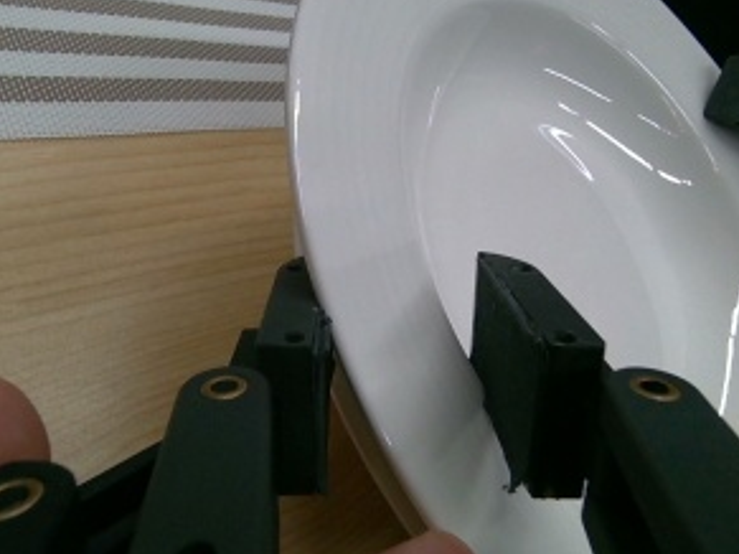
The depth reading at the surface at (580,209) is 19.2 centimeters.
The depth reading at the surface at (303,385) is 7.4 centimeters.
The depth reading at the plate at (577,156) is 19.6 centimeters.
